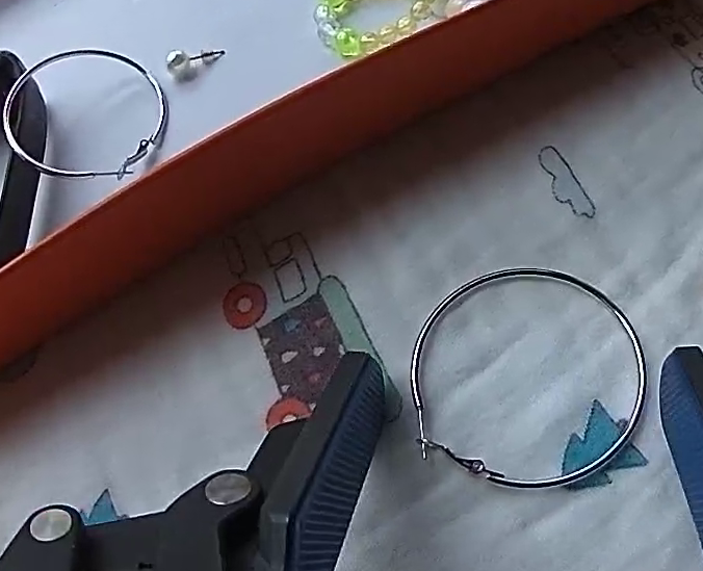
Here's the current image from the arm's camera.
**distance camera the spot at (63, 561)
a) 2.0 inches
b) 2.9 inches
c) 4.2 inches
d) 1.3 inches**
b)

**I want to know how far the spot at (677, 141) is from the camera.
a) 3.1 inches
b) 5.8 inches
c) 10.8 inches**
b)

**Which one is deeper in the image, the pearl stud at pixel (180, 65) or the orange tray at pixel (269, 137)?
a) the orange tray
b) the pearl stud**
b)

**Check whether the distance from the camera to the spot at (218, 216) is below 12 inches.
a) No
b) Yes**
b)

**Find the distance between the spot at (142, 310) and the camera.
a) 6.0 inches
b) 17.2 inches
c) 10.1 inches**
a)

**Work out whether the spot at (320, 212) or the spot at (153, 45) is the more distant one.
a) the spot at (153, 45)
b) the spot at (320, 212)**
a)

